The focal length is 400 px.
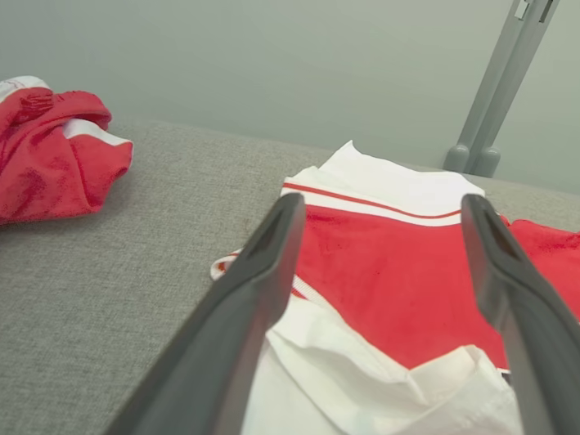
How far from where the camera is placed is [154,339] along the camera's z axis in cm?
19.0

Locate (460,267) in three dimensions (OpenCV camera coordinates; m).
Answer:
(0.104, 0.032, 0.234)

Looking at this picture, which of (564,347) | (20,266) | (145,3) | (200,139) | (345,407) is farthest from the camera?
(145,3)

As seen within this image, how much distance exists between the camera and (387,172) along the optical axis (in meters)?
0.32

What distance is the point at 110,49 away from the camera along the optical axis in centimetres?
53.2

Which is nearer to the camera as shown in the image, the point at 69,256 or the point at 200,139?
the point at 69,256

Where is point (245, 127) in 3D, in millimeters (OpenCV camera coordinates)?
(-62, -126, 577)

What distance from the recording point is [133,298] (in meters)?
0.20

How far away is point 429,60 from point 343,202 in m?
0.33

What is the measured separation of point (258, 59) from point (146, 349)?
0.42 metres

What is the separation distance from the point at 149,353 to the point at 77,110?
15.4 centimetres

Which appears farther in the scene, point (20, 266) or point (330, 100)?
point (330, 100)

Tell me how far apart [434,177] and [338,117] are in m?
0.26

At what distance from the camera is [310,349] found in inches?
6.68

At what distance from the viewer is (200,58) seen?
524mm

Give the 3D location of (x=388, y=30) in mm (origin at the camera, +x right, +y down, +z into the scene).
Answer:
(121, -233, 470)

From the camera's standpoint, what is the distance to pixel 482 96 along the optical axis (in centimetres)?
50.7

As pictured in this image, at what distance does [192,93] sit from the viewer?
55.5 centimetres

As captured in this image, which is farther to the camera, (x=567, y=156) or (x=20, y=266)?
(x=567, y=156)

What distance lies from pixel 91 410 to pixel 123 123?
0.766ft

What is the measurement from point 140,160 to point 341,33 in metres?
0.31

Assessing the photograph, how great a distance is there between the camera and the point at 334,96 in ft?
1.75

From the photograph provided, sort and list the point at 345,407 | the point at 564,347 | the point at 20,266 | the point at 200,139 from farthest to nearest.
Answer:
the point at 200,139 > the point at 20,266 > the point at 345,407 > the point at 564,347
